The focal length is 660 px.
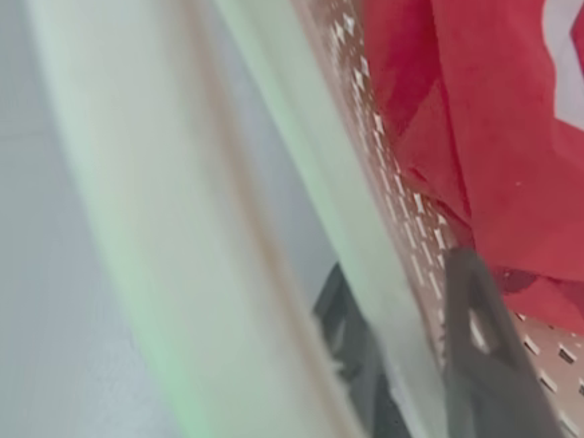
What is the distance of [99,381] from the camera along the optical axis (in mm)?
548

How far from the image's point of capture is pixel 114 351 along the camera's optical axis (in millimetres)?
541

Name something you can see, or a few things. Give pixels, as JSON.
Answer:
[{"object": "white side handle", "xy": [134, 168]}]

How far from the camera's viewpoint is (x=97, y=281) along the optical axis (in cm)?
52.2

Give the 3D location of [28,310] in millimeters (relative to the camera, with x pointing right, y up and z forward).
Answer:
(-190, -67, 532)

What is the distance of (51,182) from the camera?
1.643ft

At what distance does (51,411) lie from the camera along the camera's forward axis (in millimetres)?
557

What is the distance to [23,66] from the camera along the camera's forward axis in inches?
18.98

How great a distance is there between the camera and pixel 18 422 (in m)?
0.561

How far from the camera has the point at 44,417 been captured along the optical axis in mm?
559
